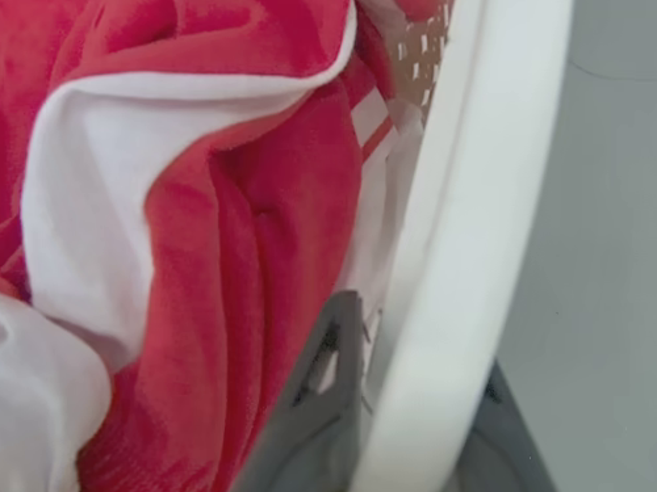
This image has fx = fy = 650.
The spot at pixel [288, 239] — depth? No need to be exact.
Approximately 6 in.
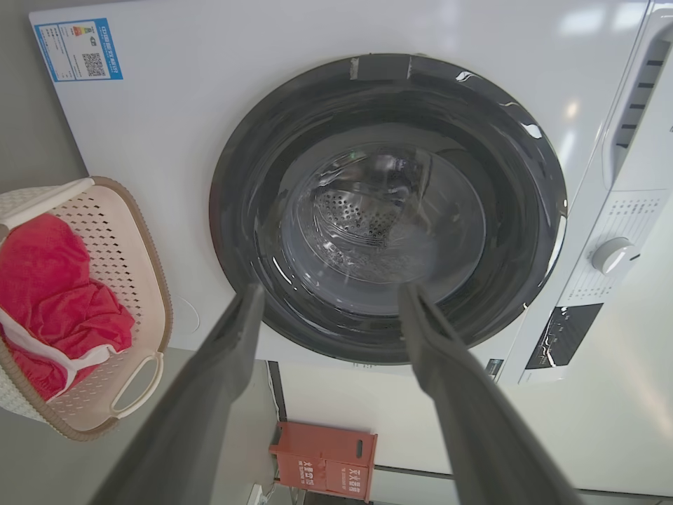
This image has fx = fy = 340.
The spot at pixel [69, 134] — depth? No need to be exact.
Approximately 20 in.
